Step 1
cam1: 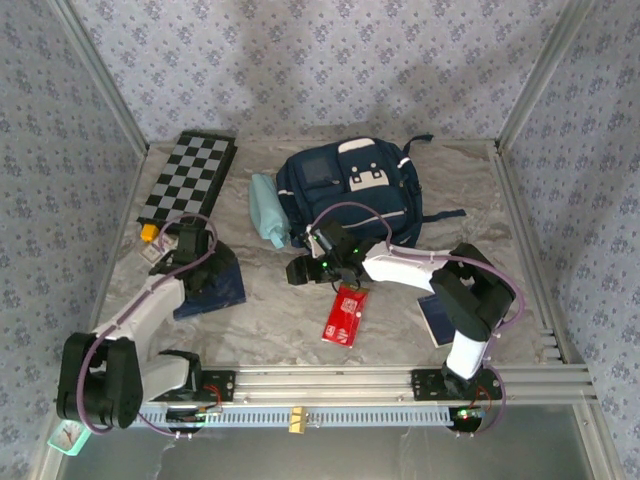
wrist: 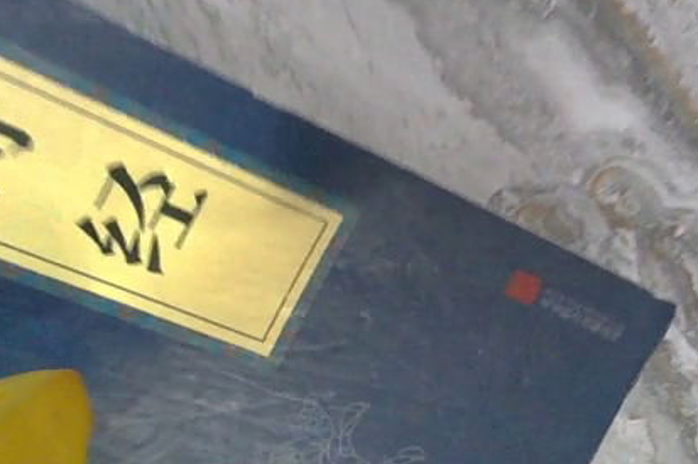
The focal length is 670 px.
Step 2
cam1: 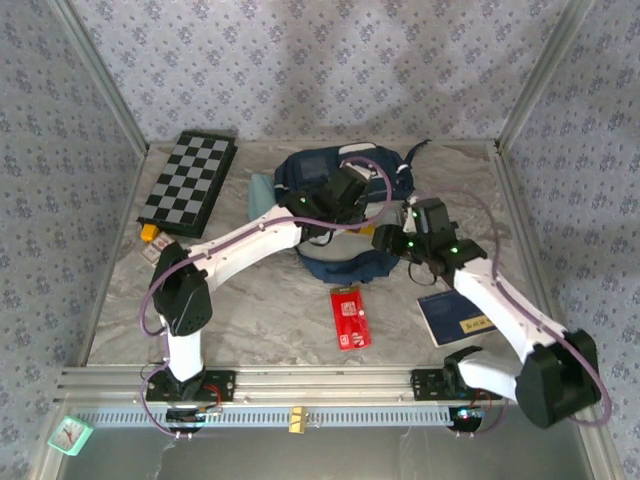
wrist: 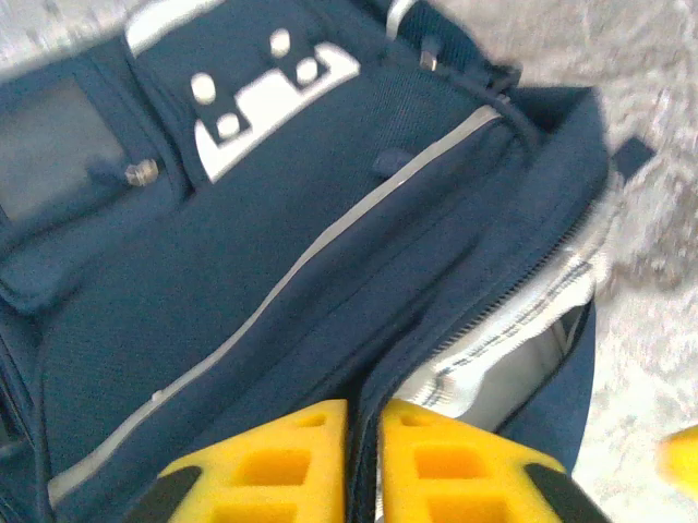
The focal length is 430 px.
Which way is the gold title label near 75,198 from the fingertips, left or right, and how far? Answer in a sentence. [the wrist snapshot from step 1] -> For the fingers to line up with the gold title label near 75,198, the hand should shift 0.06 metres left.
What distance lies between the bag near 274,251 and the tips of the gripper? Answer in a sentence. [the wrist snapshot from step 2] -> Measured from the fingertips, the bag near 274,251 is 0.16 metres away.
